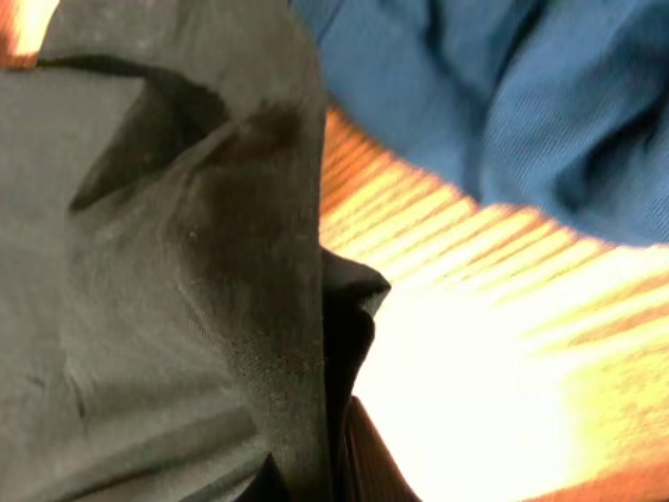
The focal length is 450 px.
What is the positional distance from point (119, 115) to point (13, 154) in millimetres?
84

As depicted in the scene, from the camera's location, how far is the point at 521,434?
212 mm

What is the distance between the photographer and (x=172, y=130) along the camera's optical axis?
0.21 meters

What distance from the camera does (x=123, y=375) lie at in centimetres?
24.7

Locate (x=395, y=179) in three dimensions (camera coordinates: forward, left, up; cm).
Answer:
(18.4, -2.5, 2.9)

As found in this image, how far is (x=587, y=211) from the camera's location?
0.443 ft

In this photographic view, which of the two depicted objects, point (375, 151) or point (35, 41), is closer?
point (375, 151)

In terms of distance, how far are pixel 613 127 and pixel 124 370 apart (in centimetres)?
24.8

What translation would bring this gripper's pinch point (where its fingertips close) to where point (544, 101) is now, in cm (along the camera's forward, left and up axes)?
(3.7, -6.3, 7.8)

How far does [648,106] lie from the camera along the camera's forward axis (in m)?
0.12

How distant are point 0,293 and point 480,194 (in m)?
0.30

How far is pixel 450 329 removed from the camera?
0.20m

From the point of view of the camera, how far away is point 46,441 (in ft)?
0.93

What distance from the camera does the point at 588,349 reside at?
0.608ft

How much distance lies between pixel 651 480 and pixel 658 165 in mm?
159

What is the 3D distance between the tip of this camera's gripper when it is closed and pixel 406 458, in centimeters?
17.0

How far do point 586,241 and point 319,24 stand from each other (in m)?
0.12

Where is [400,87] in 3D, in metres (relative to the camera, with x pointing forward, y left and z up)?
(0.156, -0.023, 0.056)

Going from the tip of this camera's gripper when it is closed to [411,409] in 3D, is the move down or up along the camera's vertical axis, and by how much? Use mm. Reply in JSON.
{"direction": "down", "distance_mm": 45}

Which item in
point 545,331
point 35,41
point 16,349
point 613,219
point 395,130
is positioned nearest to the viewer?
point 613,219

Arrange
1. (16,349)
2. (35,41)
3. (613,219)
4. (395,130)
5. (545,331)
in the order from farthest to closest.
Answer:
(16,349), (35,41), (545,331), (395,130), (613,219)

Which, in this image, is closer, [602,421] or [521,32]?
[521,32]

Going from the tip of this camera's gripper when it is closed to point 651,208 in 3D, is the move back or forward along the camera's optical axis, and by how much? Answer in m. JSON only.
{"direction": "forward", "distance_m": 0.027}

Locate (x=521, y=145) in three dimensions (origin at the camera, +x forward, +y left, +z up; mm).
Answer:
(137, -57, 32)

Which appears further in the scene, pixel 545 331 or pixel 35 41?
pixel 35 41

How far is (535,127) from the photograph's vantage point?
134mm

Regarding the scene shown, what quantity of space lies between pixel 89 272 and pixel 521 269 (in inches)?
8.37
